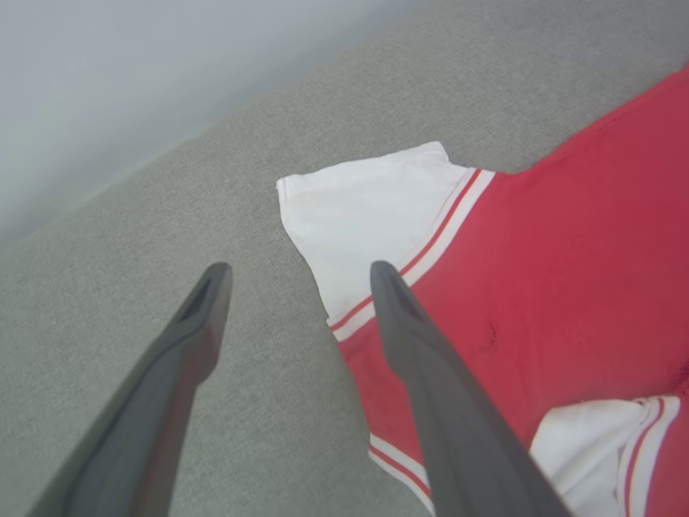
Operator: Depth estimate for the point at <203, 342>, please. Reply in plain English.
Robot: In this image, the depth of the point at <203, 342> is roughly 3.1 in.
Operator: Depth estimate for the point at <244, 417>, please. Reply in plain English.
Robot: In this image, the depth of the point at <244, 417> is roughly 9.1 in.
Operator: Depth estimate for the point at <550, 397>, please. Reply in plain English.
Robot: In this image, the depth of the point at <550, 397> is roughly 9.1 in.
